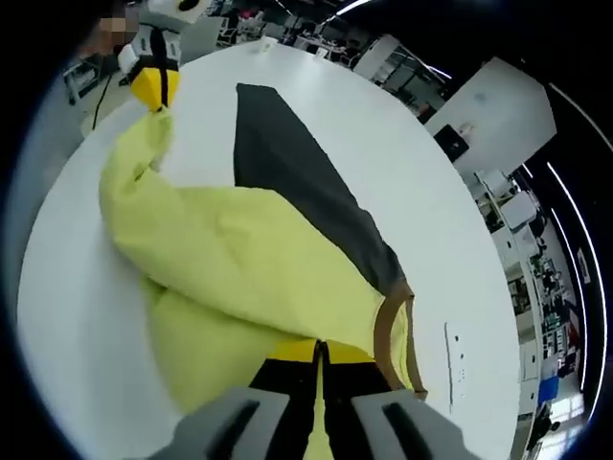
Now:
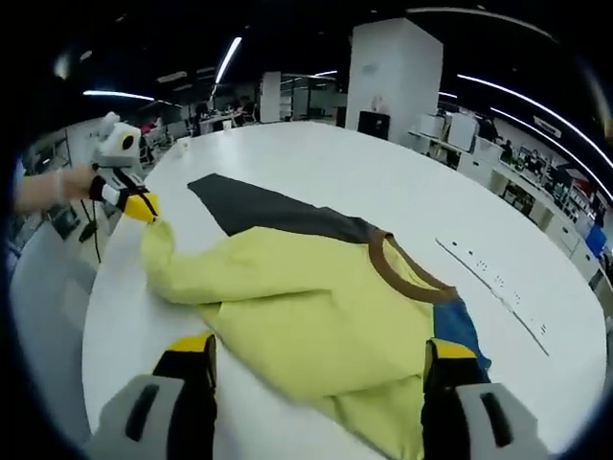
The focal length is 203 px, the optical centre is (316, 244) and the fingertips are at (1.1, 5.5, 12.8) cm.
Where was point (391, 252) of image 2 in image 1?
[401, 321]
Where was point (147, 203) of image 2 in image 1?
[163, 84]
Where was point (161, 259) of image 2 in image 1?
[122, 174]
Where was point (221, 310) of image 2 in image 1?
[163, 303]
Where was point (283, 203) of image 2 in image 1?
[323, 173]
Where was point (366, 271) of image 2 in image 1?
[364, 333]
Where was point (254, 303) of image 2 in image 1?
[209, 316]
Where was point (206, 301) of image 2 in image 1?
[153, 276]
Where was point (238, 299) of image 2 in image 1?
[192, 297]
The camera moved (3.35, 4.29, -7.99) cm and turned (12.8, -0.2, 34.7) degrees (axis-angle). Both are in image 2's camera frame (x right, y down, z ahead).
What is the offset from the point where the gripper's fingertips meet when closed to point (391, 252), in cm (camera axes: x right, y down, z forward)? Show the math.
Same point in image 1: (401, 321)
Lens distortion: too large to triangulate
Depth ~ 25.1 cm
Right of the camera ~ 9.7 cm
Down from the camera ~ 1.1 cm
Offset = (right, down, depth) - fingertips = (9.7, 1.1, 25.1) - (1.1, 5.5, 12.8) = (8.6, -4.4, 12.3) cm
Would closing now pinch that exact spot? no
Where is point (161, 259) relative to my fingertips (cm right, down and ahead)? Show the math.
Same point in image 1: (122, 174)
Lens distortion: too large to triangulate
Depth ~ 17.6 cm
Right of the camera ~ -17.2 cm
Down from the camera ~ 1.7 cm
Offset = (right, down, depth) - fingertips = (-17.2, 1.7, 17.6) - (1.1, 5.5, 12.8) = (-18.3, -3.8, 4.8) cm
Would closing now pinch that exact spot? no
